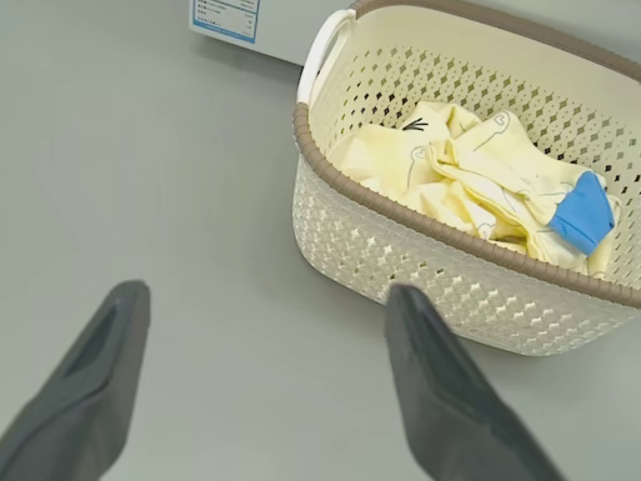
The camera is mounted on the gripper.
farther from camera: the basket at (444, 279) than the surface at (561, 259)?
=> No
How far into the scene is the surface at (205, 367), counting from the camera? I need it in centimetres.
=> Around 45 cm.
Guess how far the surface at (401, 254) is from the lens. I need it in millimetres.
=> About 406 mm from the camera.
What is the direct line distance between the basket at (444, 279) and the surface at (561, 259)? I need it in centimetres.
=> Just about 13 cm.
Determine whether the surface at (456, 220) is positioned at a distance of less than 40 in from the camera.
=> Yes
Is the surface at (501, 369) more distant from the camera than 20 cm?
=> Yes
